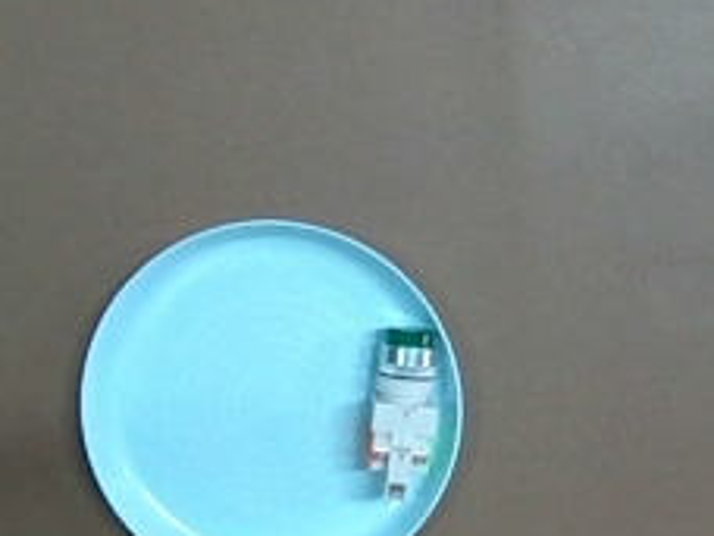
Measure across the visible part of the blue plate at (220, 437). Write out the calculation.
Actual size ~ 18.5 cm
Opposite edges: (79, 407), (461, 407)
Size in the image = 461 - 79 = 382 px
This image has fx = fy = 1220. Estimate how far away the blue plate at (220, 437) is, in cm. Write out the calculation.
Depth = focal length * actual size / size in the image = 1220 * 18.5 / 382 = 59.1 cm
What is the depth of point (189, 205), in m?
0.579
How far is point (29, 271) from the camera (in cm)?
58.3
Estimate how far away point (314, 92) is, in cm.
56.9
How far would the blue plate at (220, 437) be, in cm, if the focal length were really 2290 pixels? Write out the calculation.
Depth = focal length * actual size / size in the image = 2290 * 18.5 / 382 = 110.9 cm
